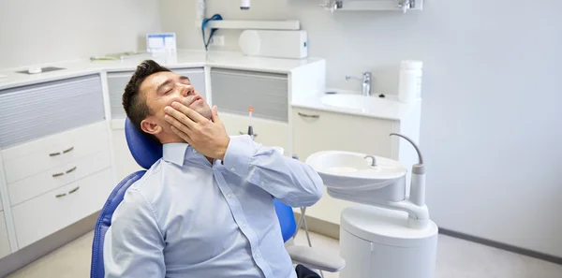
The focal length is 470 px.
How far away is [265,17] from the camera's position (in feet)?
10.4

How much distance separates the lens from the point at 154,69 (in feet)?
4.37

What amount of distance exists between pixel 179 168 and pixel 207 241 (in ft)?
0.73

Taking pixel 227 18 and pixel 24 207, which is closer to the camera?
pixel 24 207

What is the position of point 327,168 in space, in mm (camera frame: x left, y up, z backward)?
(-210, -131, -2117)

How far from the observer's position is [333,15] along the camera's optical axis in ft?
9.46

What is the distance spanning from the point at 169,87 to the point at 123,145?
6.06 ft

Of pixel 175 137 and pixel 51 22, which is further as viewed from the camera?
pixel 51 22

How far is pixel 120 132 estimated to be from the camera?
9.70 ft

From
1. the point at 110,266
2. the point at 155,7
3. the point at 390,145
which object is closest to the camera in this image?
the point at 110,266

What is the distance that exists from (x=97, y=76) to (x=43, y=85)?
343 millimetres

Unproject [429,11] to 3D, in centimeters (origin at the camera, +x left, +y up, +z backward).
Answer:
(-82, 70, -257)

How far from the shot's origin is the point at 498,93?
98.0 inches

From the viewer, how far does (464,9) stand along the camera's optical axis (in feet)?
8.13

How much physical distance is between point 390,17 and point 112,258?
6.94ft

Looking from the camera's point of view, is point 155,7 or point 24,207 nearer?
point 24,207

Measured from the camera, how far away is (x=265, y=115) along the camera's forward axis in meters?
2.85

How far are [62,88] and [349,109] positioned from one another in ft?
5.25

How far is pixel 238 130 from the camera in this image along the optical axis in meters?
2.98

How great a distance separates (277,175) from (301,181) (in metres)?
0.07

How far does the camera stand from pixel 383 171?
1.98 metres

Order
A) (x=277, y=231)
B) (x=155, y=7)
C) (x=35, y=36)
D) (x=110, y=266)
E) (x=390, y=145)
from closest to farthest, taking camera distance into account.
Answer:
(x=110, y=266), (x=277, y=231), (x=390, y=145), (x=35, y=36), (x=155, y=7)

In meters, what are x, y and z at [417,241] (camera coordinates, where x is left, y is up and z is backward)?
(-0.56, -0.42, -1.92)
